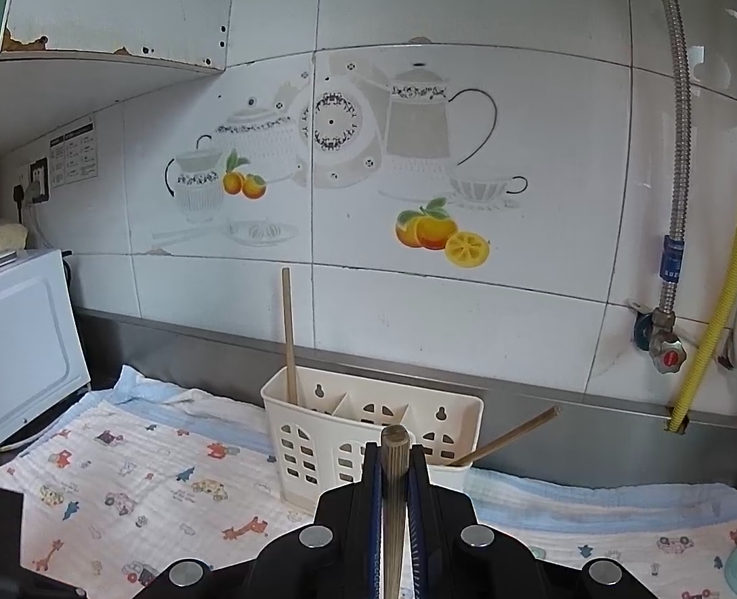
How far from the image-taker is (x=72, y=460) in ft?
1.43

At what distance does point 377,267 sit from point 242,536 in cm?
32.0

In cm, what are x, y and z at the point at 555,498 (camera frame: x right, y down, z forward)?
(21.3, 22.2, 40.1)

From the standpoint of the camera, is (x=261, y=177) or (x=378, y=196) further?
(x=261, y=177)

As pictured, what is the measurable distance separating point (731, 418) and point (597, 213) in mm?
307

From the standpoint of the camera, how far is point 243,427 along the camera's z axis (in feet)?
1.71

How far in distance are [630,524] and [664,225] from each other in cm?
32.6

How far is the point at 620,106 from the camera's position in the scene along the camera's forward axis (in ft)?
1.05

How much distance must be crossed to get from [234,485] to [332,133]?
40.8cm

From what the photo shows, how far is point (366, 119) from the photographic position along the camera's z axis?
0.41 m

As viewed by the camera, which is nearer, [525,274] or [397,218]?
[525,274]

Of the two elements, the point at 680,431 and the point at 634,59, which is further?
the point at 680,431

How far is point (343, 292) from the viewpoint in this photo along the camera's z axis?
0.48 m

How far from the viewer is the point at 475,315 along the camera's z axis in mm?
438

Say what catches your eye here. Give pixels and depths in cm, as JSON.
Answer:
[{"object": "holder", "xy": [309, 427], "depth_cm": 34.8}, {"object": "chopstick", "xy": [393, 501], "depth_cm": 10.6}]

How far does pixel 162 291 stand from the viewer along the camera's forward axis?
1.917 feet

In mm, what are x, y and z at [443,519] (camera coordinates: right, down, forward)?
(16, 47, 80)

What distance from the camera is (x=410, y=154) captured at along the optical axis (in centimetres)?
41.0
